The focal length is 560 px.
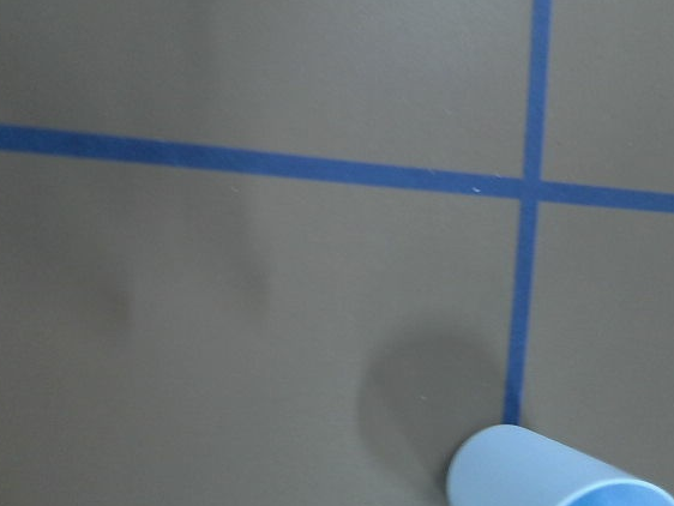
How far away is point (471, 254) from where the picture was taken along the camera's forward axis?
0.877 ft

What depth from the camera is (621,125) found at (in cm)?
28.0

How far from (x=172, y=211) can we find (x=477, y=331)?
0.153 meters

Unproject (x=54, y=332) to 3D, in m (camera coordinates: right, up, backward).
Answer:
(-0.116, -0.033, -0.230)

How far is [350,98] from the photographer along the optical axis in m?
0.249

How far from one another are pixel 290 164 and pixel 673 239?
0.207 metres

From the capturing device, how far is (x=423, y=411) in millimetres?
268

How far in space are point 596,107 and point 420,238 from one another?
0.368ft

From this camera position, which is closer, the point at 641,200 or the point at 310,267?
the point at 310,267

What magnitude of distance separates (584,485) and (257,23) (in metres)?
0.221

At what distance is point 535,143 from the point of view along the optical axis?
0.886 feet

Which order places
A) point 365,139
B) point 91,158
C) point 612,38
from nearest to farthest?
point 91,158
point 365,139
point 612,38

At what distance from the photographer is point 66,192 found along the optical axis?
227 millimetres

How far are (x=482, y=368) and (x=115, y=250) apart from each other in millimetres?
179

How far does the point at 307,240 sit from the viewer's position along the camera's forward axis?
24.9cm

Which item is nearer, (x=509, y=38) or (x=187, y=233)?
(x=187, y=233)

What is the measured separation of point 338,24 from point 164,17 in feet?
0.238

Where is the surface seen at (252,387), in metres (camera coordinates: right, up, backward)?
(-0.038, -0.061, -0.249)

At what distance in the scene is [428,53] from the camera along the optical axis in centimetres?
25.5

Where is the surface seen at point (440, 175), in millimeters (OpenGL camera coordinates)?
(49, 36, -261)

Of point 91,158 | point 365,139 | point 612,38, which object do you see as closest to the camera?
point 91,158

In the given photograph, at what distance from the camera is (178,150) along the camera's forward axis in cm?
23.5
